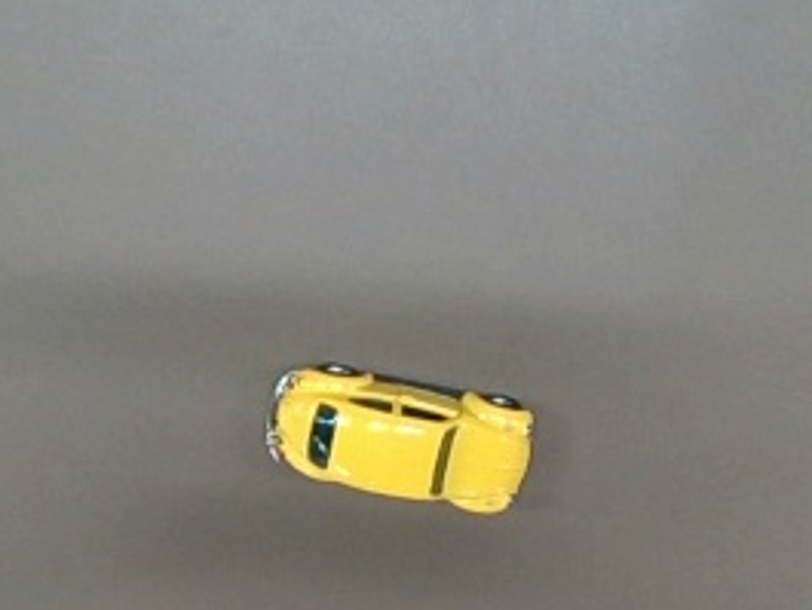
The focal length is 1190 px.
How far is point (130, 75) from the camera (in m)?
0.47
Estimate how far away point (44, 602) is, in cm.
53.1
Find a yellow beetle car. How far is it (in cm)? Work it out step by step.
Pixel: (372, 430)
Endpoints: (269, 412), (528, 461)
Size in pixels = sqrt((528 - 269)^2 + (461 - 412)^2) = 264 px
Actual size ≈ 10.8 cm
Depth = focal length * actual size / size in pixels = 1190 * 10.8 / 264 = 48.7 cm
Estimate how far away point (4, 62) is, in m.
0.47
